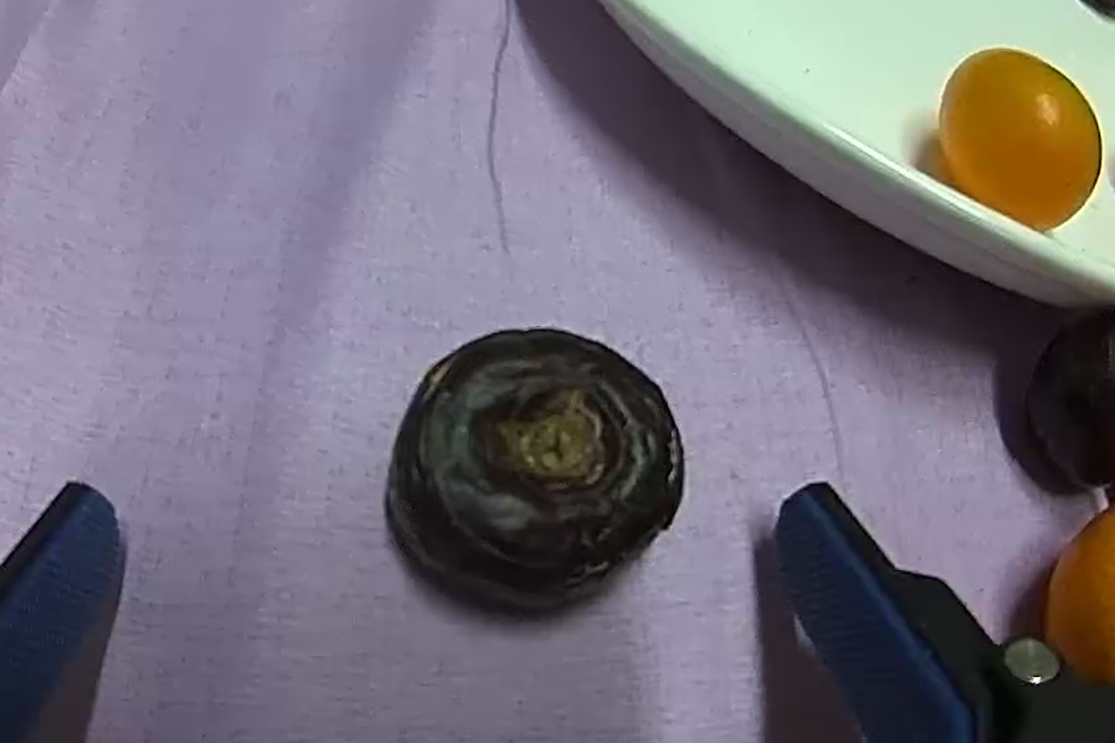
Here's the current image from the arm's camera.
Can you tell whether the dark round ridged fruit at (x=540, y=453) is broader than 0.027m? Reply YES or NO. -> YES
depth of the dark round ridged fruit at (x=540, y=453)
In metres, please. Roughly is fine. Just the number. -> 0.10
